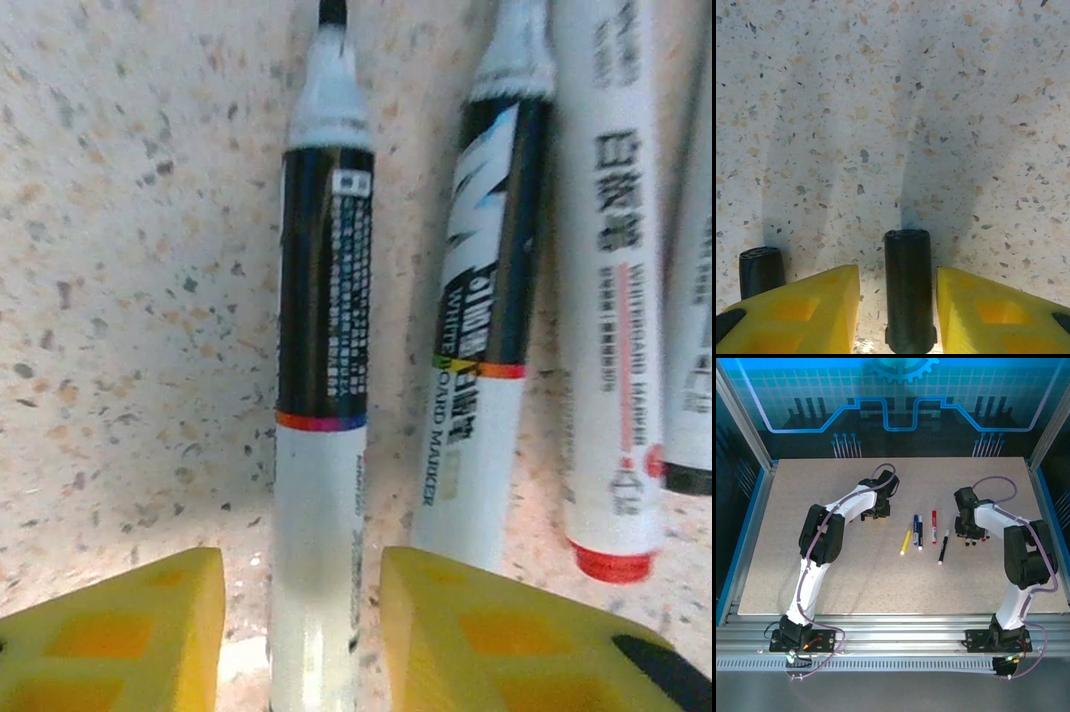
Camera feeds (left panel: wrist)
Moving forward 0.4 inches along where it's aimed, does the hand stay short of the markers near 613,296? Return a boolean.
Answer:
True
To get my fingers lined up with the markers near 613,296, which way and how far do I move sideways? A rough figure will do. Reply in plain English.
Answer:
With respect to the gripper tips, the lateral displacement of the markers near 613,296 is 2 inches to the right.
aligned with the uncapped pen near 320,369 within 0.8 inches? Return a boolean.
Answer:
False
